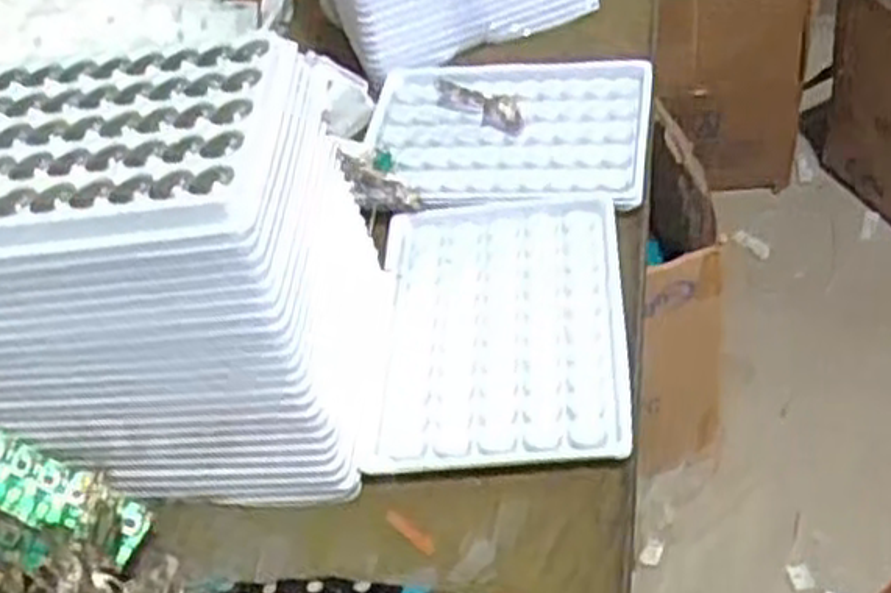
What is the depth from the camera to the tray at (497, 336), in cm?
42.2
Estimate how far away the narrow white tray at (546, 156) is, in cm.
50.4
